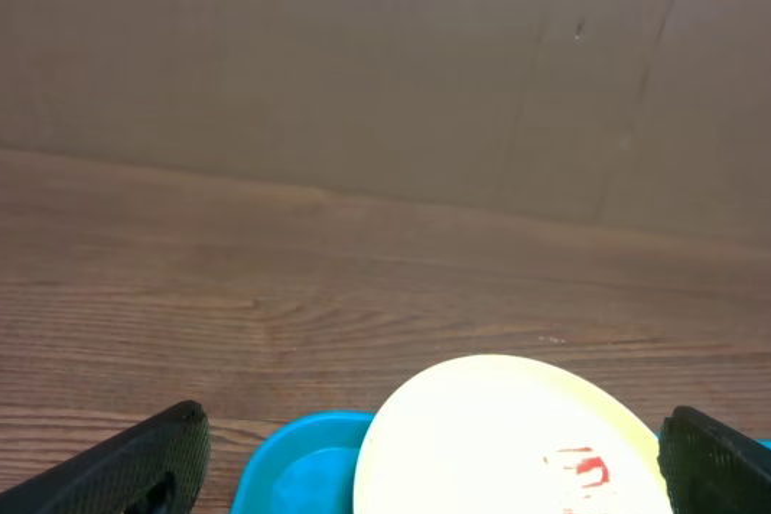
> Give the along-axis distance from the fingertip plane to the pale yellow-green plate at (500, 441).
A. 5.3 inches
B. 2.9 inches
A. 5.3 inches
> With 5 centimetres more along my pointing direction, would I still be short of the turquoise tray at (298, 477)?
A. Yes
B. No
A. Yes
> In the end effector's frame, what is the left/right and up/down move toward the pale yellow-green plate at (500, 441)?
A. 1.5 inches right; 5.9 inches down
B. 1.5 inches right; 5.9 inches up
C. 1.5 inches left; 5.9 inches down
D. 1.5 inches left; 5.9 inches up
A. 1.5 inches right; 5.9 inches down
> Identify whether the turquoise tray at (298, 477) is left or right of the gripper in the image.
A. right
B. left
B. left
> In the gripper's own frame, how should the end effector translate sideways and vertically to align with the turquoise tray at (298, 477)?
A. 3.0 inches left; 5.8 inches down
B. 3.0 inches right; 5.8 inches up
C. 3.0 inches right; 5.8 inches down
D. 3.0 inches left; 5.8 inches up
A. 3.0 inches left; 5.8 inches down
